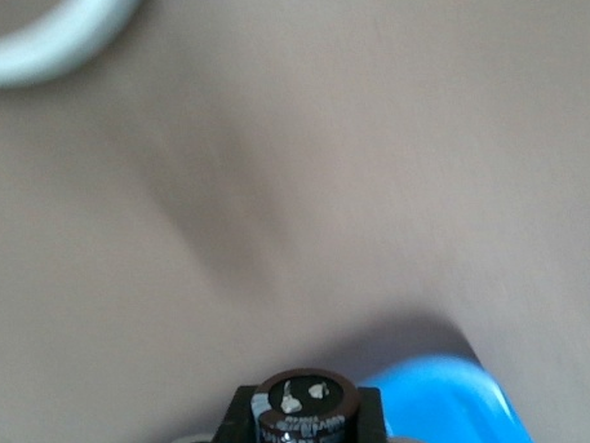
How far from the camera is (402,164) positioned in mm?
231

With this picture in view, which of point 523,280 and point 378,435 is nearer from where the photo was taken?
point 378,435

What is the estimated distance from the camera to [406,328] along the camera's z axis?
0.829 ft

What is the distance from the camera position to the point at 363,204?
237mm

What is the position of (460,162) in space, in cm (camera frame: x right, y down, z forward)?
(7.7, -2.8, 22.9)

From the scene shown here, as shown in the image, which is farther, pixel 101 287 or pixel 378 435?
pixel 101 287

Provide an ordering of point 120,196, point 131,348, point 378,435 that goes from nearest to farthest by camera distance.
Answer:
point 378,435, point 120,196, point 131,348

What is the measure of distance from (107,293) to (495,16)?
223mm

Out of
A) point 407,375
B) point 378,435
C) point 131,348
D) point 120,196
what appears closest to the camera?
point 378,435

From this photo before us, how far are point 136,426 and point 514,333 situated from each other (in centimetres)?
21.1

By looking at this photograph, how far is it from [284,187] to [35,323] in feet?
0.483

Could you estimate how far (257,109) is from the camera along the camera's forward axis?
22.9 centimetres

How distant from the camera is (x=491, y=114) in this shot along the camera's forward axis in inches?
8.75

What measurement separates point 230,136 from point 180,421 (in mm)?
158

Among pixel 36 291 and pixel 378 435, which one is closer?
pixel 378 435

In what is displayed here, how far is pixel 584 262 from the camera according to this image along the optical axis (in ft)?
0.779

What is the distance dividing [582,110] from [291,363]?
0.188 meters

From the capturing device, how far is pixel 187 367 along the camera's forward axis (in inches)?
10.47

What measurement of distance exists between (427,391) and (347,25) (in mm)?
185

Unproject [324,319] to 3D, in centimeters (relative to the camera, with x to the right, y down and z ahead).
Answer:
(1.5, 5.0, 25.4)

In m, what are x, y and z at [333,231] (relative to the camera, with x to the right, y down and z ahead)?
(0.019, 0.005, 0.241)

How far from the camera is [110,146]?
0.779 feet

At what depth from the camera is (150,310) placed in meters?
0.258
